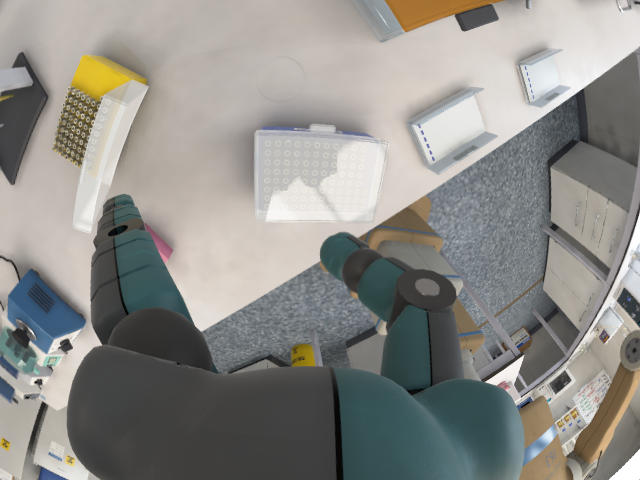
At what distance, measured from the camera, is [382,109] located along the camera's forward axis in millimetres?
258

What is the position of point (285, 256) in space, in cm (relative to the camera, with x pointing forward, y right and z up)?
(34.5, -4.7, -2.3)

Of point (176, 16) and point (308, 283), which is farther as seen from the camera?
point (308, 283)

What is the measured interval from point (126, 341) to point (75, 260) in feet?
1.480

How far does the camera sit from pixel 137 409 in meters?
0.025

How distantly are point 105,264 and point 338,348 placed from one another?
216.5cm

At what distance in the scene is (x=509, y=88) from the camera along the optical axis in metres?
0.249

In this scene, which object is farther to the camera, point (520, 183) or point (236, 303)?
point (520, 183)

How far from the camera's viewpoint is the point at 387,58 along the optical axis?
22.6 centimetres

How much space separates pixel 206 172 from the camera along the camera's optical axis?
26.8cm

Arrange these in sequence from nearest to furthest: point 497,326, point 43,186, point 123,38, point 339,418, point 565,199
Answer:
point 339,418
point 123,38
point 43,186
point 497,326
point 565,199

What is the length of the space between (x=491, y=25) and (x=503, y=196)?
162.9cm

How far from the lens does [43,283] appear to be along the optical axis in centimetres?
28.4

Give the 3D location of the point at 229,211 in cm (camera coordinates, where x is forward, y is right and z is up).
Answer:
(29.8, -11.1, 3.5)

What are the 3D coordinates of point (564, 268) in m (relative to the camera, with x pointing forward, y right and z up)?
(1.572, 2.259, -0.263)

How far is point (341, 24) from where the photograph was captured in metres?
0.201

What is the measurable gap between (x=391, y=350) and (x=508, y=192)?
1903 mm

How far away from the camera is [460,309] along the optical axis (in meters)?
0.680

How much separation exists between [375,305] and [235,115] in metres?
0.234

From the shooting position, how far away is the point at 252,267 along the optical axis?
347mm

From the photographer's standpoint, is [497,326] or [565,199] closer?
[497,326]

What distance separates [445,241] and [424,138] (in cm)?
148.0

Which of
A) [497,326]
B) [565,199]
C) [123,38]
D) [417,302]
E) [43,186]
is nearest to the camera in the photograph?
[417,302]
